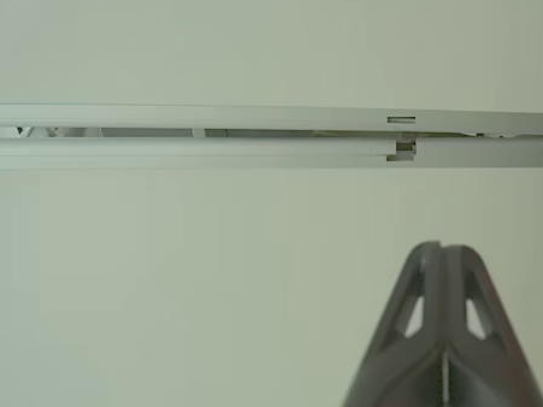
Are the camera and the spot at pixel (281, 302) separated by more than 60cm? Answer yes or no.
yes
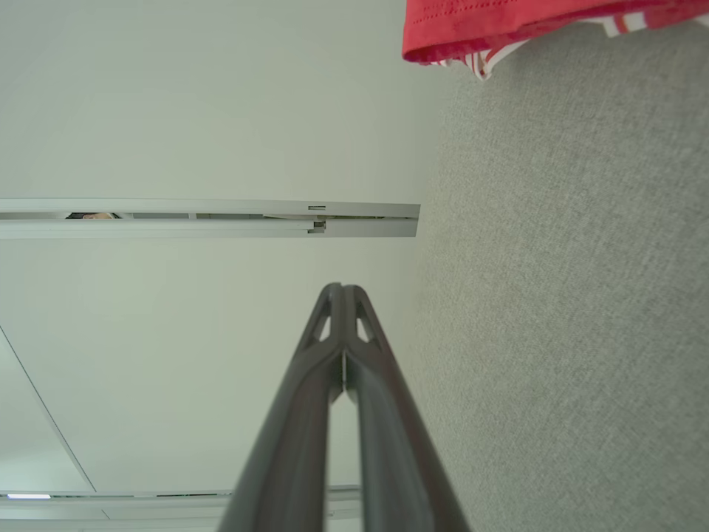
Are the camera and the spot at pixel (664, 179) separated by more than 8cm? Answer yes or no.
yes
